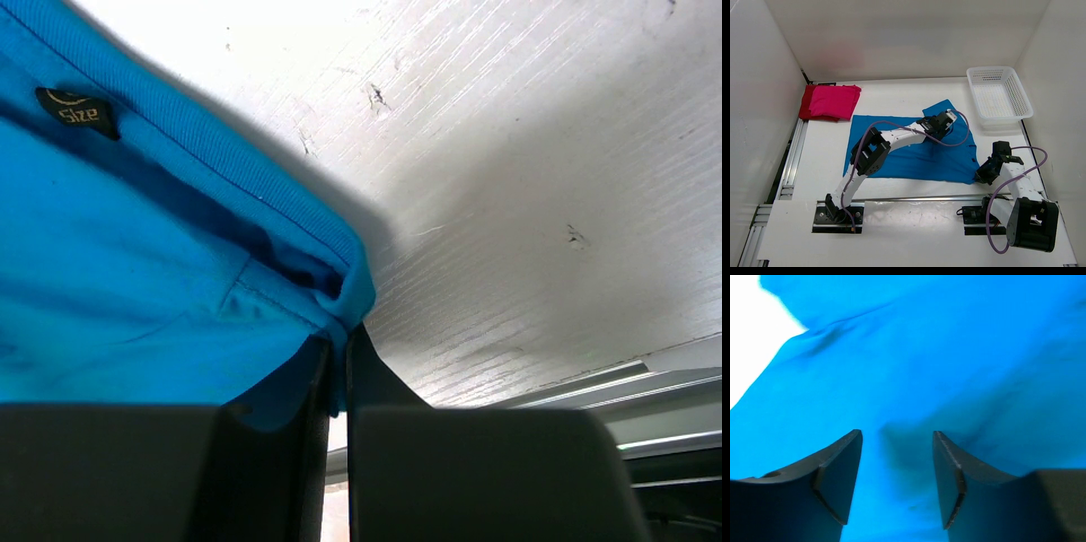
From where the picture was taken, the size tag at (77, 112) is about 4.2 inches away.
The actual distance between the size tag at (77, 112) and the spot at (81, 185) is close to 1.0 inches.
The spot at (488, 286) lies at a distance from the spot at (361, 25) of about 2.9 inches.
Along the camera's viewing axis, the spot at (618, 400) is 6.3 inches out.
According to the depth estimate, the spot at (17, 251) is 6.1 inches from the camera.
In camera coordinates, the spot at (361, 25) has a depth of 3.3 inches.
